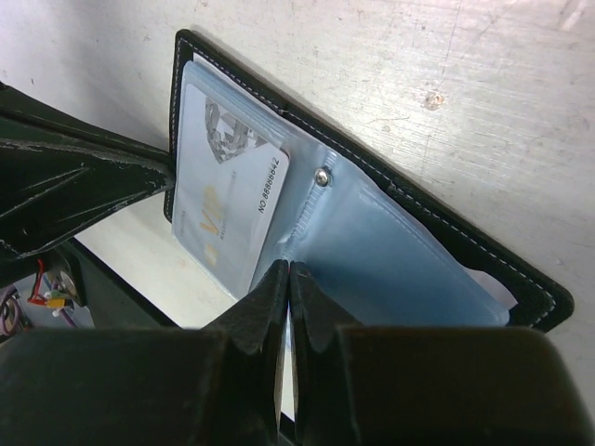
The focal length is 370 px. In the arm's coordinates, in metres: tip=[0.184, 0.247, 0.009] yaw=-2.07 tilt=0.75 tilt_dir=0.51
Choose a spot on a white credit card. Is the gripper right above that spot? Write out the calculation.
White credit card: at (232, 172)
Going straight down, the gripper lands at: (288, 267)
Offset right in the picture ≈ -0.025 m
Offset up in the picture ≈ 0.037 m
Picture right, in the arm's axes = (cos(yaw), sin(yaw)) = (cos(-2.07), sin(-2.07)) = (-0.479, -0.878)
Picture up, in the arm's axes = (-sin(yaw), cos(yaw)) = (0.878, -0.479)
Move = offset right × picture right + offset up × picture up = -0.025 × (-0.479, -0.878) + 0.037 × (0.878, -0.479) = (0.044, 0.004) m
Goal = tip + move = (0.184, 0.247) + (0.044, 0.004) = (0.228, 0.251) m
Distance to move = √(0.044² + 0.004²) = 0.044 m
Lined up (within 0.02 m)? 0.044 ≥ 0.02, so no
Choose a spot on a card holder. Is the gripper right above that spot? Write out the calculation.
Card holder: at (363, 241)
Going straight down, the gripper lands at: (288, 267)
Offset right in the picture ≈ 0.032 m
Offset up in the picture ≈ 0.025 m
Picture right, in the arm's axes = (cos(yaw), sin(yaw)) = (cos(-2.07), sin(-2.07)) = (-0.479, -0.878)
Picture up, in the arm's axes = (-sin(yaw), cos(yaw)) = (0.878, -0.479)
Move = offset right × picture right + offset up × picture up = 0.032 × (-0.479, -0.878) + 0.025 × (0.878, -0.479) = (0.007, -0.040) m
Goal = tip + move = (0.184, 0.247) + (0.007, -0.040) = (0.191, 0.207) m
Distance to move = √(0.007² + (-0.040)²) = 0.041 m
Lined up (within 0.02 m)? 0.041 ≥ 0.02, so no
